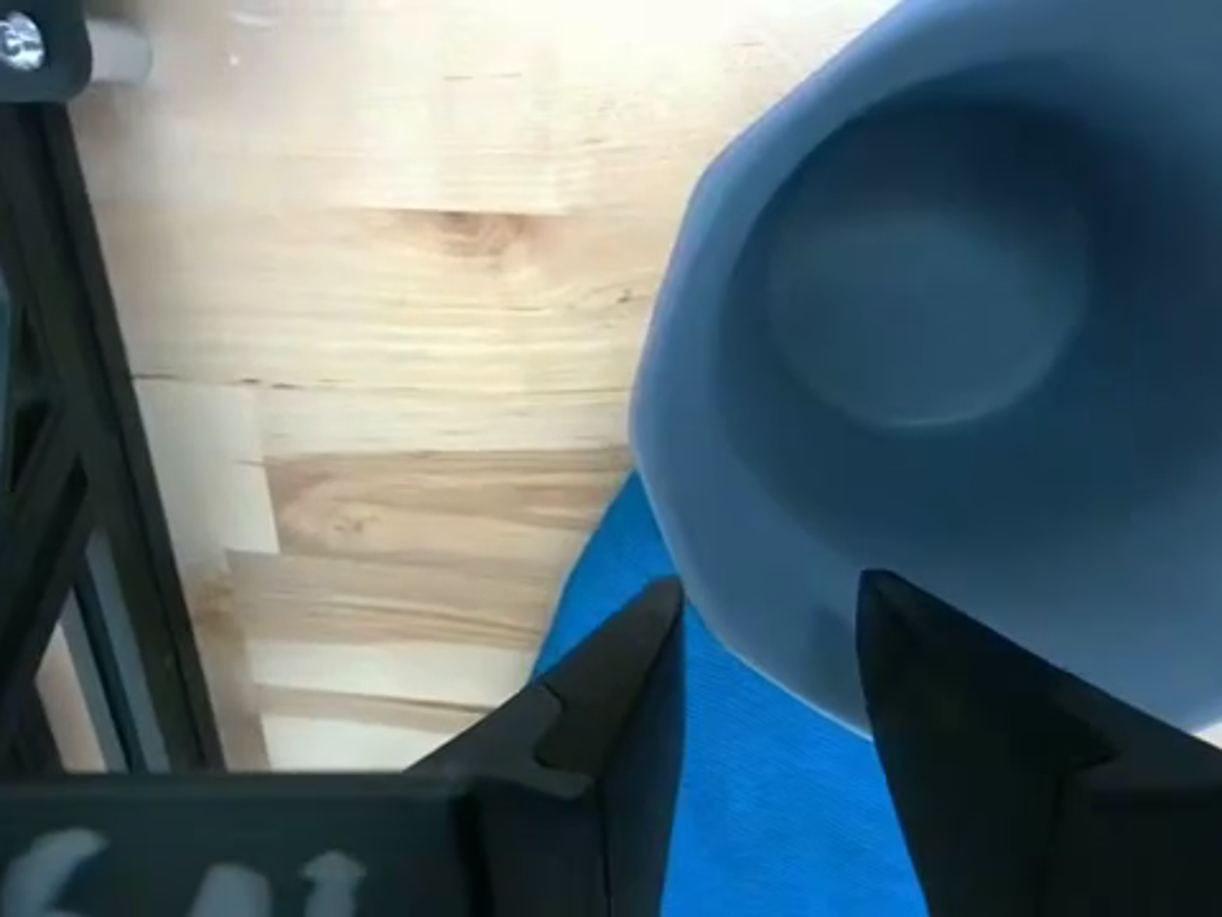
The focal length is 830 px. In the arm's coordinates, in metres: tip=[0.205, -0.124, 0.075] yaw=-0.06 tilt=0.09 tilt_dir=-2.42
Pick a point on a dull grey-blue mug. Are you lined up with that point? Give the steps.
Dull grey-blue mug: pixel (1065, 357)
Where the gripper would land: (761, 398)
Offset right in the image ≈ 0.058 m
Offset up in the image ≈ 0.017 m
Image right, in the arm's axes = (cos(yaw), sin(yaw)) = (cos(-0.06), sin(-0.06)) = (0.998, -0.060)
Image up, in the arm's axes = (-sin(yaw), cos(yaw)) = (0.060, 0.998)
Move = offset right * image right + offset up * image up = 0.058 * (0.998, -0.060) + 0.017 * (0.060, 0.998) = (0.059, 0.013) m
Target = tip + move = (0.205, -0.124) + (0.059, 0.013) = (0.264, -0.111) m
Length of the move = sqrt(0.059^2 + 0.013^2) = 0.060 m
Lined up (within 0.02 m)? 0.060 >= 0.02, so no
